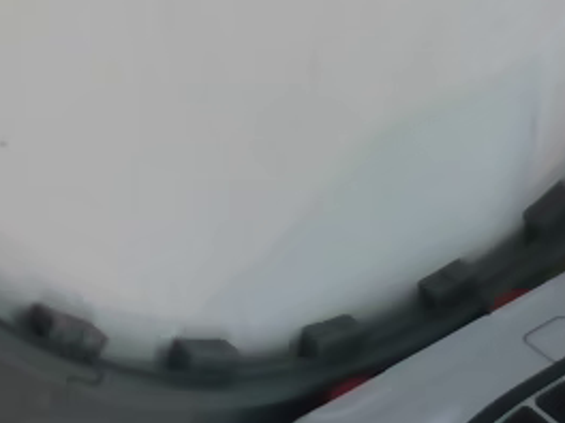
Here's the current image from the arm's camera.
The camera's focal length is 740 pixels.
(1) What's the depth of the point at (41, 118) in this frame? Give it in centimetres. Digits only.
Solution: 9.8
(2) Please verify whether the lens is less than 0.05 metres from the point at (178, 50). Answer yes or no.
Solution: no
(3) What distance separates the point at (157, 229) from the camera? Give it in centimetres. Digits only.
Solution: 11.7
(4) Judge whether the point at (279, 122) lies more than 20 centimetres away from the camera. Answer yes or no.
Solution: no
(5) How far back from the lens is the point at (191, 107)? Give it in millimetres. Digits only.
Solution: 111
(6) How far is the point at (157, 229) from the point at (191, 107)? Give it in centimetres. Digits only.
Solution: 2.0
